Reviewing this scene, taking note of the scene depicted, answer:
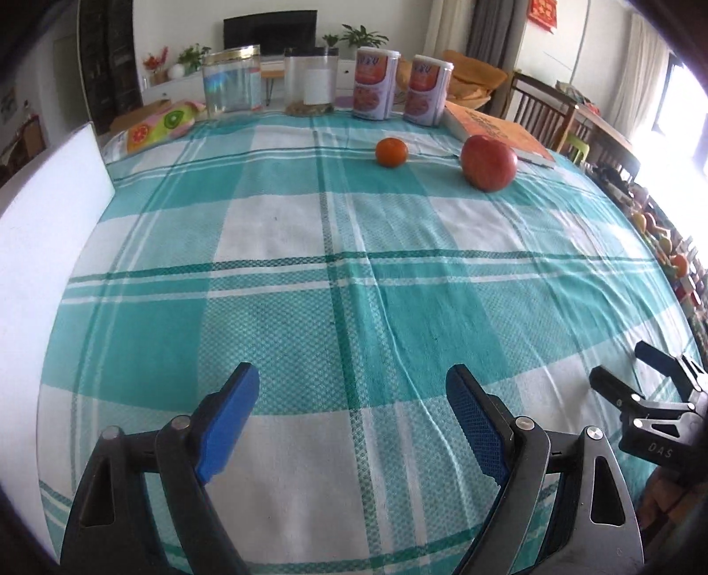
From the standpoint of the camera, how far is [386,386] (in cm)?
13.0

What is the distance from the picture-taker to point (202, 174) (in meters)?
0.238

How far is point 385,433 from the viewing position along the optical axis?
11.6cm

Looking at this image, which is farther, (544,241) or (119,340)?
(544,241)

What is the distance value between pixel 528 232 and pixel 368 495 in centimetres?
25.8

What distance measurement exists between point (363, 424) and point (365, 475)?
0.025 metres

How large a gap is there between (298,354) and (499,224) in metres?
0.210

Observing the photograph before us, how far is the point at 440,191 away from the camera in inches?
9.71

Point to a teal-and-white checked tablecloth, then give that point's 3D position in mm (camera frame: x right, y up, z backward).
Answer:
(354, 274), at (2, 11, -170)

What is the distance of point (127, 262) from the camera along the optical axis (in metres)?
0.162

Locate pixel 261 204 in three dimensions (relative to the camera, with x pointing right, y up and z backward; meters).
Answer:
(-0.073, 0.072, -0.208)

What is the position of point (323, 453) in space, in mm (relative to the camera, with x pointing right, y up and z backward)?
(-12, -73, -108)

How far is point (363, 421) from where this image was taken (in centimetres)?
11.9

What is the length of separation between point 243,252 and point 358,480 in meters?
0.154

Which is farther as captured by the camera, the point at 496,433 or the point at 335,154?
the point at 335,154

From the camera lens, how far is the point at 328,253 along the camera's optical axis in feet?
0.593

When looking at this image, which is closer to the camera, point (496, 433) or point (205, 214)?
point (496, 433)

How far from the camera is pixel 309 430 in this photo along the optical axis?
11.4 centimetres

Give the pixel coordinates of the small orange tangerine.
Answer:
[392,151]
